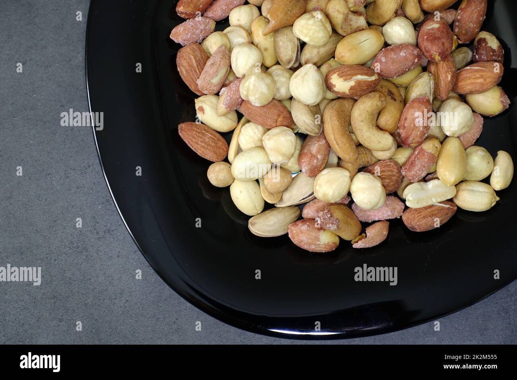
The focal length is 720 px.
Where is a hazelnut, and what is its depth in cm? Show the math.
Location: (308, 85)
Endpoints: (302, 66), (313, 105)
Span in pixels = sqrt((313 - 302)**2 + (105 - 66)**2) = 41 px
Physical span ~ 1.6 cm
Depth = focal length * physical span / span in pixels = 720 * 1.6 / 41 = 28.1 cm
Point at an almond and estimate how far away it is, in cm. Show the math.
Location: (428, 216)
Endpoints: (403, 223), (457, 208)
Span in pixels = sqrt((457 - 403)**2 + (223 - 208)**2) = 56 px
Physical span ~ 2.3 cm
Depth = focal length * physical span / span in pixels = 720 * 2.3 / 56 = 29.6 cm
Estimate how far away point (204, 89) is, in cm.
30.3
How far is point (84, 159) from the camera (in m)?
0.371
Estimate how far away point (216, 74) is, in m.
0.300
